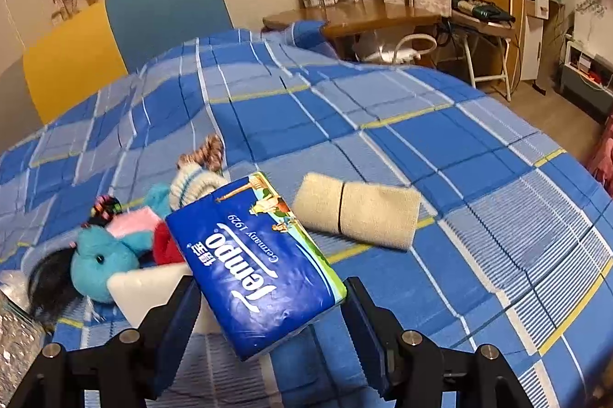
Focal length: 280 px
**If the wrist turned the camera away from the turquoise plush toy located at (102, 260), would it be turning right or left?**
right

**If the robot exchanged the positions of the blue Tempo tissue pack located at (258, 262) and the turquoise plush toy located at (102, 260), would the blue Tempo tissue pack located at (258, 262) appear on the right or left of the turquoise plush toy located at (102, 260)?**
left

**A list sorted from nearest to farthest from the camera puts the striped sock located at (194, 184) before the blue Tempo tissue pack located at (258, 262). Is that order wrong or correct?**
wrong

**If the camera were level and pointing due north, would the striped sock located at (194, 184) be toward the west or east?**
west

